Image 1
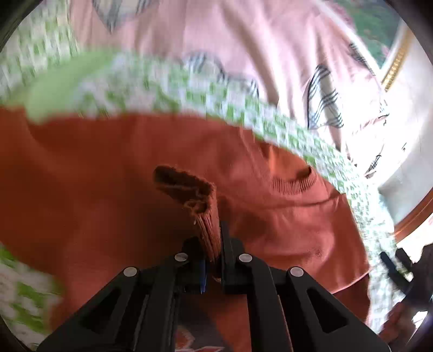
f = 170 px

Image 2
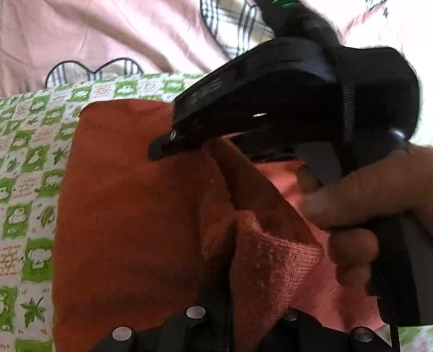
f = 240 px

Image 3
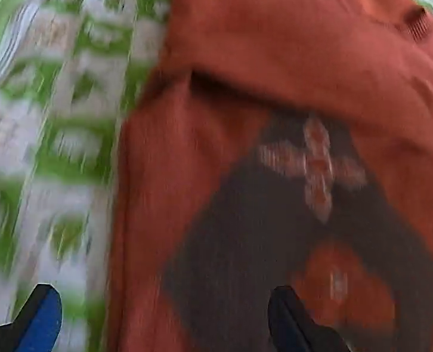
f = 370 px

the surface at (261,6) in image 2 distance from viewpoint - 12.2cm
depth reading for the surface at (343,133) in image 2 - 9.4cm
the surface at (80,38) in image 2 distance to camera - 33.5cm
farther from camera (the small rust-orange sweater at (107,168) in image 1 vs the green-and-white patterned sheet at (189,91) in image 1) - The green-and-white patterned sheet
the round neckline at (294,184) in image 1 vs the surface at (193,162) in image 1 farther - The round neckline at (294,184) in image 1
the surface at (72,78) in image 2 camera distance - 37.9cm
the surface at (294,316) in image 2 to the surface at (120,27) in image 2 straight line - 46.2cm
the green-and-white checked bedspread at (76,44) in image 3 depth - 21.7cm
